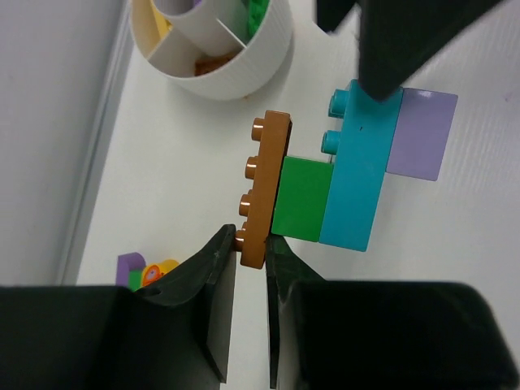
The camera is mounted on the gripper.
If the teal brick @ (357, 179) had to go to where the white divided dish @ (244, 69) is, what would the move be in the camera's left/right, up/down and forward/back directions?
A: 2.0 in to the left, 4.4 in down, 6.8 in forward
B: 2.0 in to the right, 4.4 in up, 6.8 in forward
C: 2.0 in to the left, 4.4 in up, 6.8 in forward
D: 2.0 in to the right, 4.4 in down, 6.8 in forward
C
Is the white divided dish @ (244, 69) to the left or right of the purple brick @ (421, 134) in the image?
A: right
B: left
B
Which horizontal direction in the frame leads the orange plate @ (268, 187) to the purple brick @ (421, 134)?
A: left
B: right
B
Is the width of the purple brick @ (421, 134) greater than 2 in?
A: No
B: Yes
A
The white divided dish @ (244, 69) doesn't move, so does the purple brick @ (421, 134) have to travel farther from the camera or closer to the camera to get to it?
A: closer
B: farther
B
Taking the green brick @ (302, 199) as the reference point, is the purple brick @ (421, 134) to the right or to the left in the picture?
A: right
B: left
A
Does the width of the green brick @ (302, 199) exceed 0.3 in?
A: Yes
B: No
A
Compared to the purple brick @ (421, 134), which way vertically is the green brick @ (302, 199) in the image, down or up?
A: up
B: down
B
